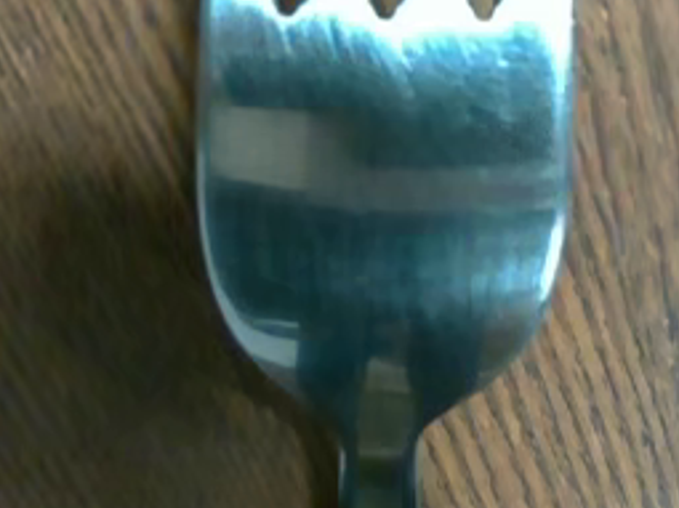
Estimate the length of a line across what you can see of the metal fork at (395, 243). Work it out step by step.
Actual span ≈ 3.1 cm
Endpoints: (203, 243), (560, 243)
Apparent span = 560 − 203 = 357 px
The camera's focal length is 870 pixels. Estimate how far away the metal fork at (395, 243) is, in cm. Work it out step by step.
Depth = focal length × actual span / apparent span = 870 × 3.1 / 357 = 7.6 cm
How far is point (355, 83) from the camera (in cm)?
7.2
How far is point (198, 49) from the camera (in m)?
0.07
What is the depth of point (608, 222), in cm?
8.0
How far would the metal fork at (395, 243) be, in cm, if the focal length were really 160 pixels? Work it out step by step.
Depth = focal length × actual span / apparent span = 160 × 3.1 / 357 = 1.4 cm
